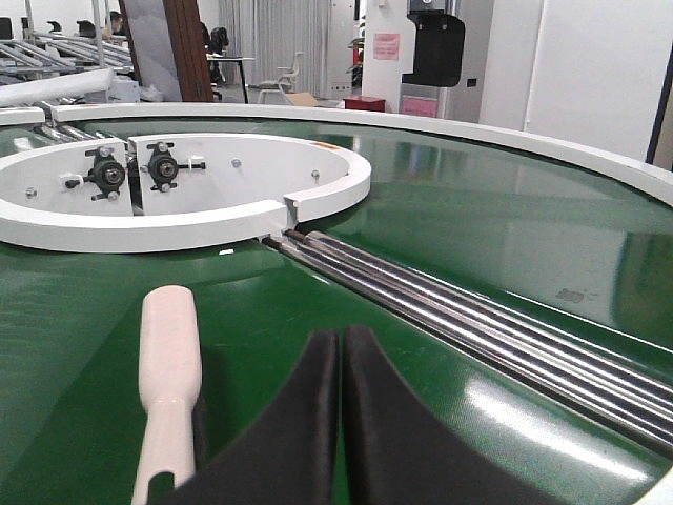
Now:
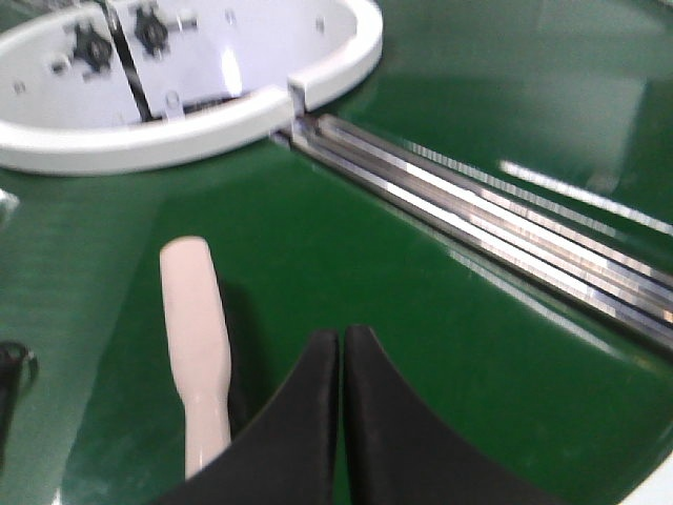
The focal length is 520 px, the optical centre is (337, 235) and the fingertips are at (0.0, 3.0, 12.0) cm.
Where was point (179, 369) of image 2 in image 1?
[147, 380]
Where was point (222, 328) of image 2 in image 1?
[196, 354]
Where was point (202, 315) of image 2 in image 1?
[178, 339]
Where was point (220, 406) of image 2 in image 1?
[186, 409]
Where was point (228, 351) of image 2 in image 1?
[200, 377]
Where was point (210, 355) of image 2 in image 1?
[183, 370]
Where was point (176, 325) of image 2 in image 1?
[150, 346]
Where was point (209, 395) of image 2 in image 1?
[176, 399]
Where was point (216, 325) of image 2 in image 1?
[191, 349]
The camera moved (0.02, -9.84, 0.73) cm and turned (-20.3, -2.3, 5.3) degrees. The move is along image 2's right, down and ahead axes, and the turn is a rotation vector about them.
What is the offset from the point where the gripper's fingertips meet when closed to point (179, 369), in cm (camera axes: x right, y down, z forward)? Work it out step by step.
Match in image 1: (147, 380)
Lens distortion: small
Corrected for the turn = (147, 380) rotated by (20.3, 2.3, -5.3) degrees = (182, 207)
Parallax in y = 207 - 369 = -162 px
Pixels from centre = 207 - 235 = -28 px
Depth = (focal length * move down - pixels from centre * move ahead) / parallax = (520 * (-9.84) - (-28) * 0.73) / (-162) = (-5116.8 - (-20.44)) / (-162) = -5096.36 / (-162) = 31.5 cm
Right of the camera = (x - centre x) * depth / focal length = (179 - 337) * 31.5 / 520 = -9.6 cm
Down from the camera = (y - centre y) * depth / focal length = (369 - 235) * 31.5 / 520 = 8.1 cm
From the fingertips = (right, down, depth) - fingertips = (-9.6, 8.1, 31.5) - (0.0, 3.0, 12.0) = (-9.6, 5.1, 19.5) cm
Between the fingers? no
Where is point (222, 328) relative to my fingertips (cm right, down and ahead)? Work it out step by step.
Match in image 1: (196, 354)
Lens distortion: small
Corrected for the turn = (196, 354) rotated by (20.3, 2.3, -5.3) degrees = (224, 179)
Parallax in y = 179 - 328 = -149 px
Pixels from centre = 179 - 235 = -56 px
Depth = (focal length * move down - pixels from centre * move ahead) / parallax = (520 * (-9.84) - (-56) * 0.73) / (-149) = (-5116.8 - (-40.88)) / (-149) = -5075.92 / (-149) = 34.1 cm
Right of the camera = (x - centre x) * depth / focal length = (222 - 337) * 34.1 / 520 = -7.5 cm
Down from the camera = (y - centre y) * depth / focal length = (328 - 235) * 34.1 / 520 = 6.1 cm
From the fingertips = (right, down, depth) - fingertips = (-7.5, 6.1, 34.1) - (0.0, 3.0, 12.0) = (-7.5, 3.1, 22.1) cm
Between the fingers? no
